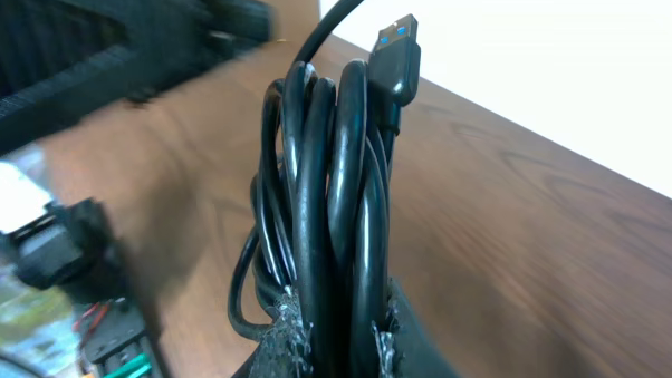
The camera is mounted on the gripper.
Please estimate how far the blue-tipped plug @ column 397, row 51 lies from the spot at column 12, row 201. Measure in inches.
17.6 in
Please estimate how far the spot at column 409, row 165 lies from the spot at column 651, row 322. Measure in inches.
15.6 in
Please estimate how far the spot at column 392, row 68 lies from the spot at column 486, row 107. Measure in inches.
29.3 in
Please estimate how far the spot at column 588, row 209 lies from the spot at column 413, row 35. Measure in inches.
23.2 in
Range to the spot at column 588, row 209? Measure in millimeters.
565 mm
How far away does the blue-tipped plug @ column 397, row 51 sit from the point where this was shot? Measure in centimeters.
11.3 cm
